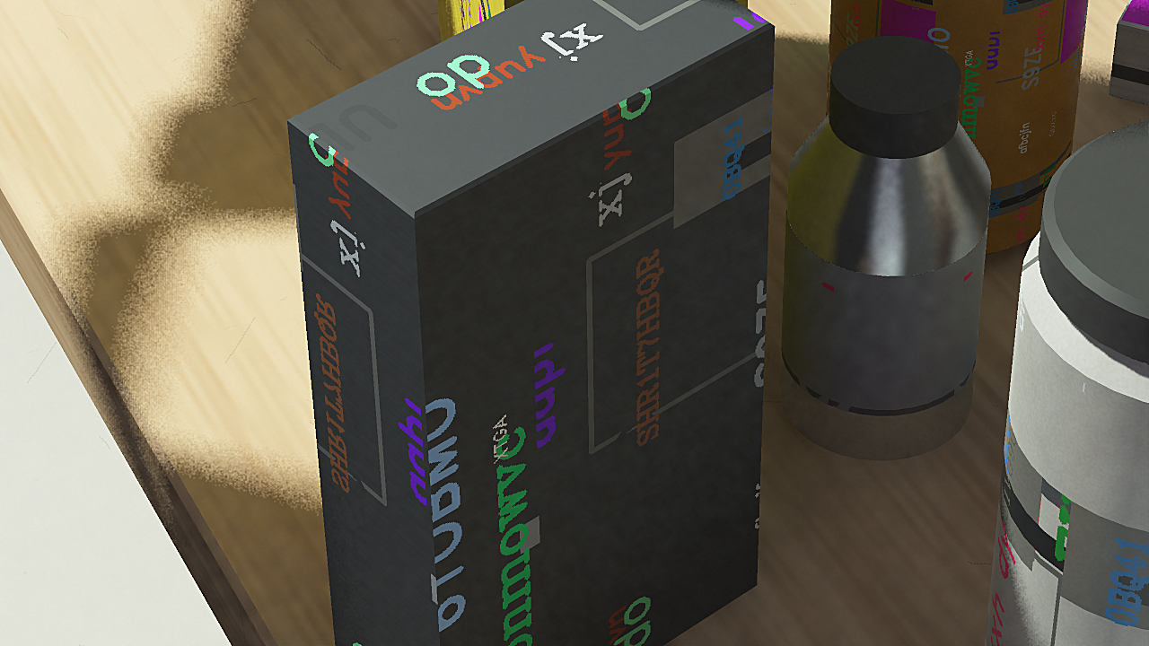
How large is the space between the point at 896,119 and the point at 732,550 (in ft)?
0.35

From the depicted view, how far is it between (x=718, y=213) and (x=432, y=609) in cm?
10.3

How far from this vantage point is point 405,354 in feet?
2.13

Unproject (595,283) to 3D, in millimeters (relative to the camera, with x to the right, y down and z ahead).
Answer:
(4, -8, 668)

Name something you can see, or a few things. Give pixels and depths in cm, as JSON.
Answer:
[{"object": "bottle", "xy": [884, 257], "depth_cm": 76.1}]

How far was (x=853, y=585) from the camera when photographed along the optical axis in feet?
2.53

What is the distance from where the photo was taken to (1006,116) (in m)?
0.82

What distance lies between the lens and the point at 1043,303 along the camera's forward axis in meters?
0.65

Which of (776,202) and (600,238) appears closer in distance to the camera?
(600,238)

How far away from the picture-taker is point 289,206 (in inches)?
34.69

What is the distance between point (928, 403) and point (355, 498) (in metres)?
0.17

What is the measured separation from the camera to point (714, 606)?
0.76 m

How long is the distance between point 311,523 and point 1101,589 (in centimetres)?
21.2

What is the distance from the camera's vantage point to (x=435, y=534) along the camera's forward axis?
676 millimetres

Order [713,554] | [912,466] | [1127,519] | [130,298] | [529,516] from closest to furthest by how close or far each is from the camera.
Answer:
[1127,519], [529,516], [713,554], [912,466], [130,298]

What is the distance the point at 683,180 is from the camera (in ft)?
2.20

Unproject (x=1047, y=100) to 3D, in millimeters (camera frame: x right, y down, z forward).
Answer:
(119, -56, 828)

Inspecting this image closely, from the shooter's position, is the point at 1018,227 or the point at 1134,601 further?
the point at 1018,227
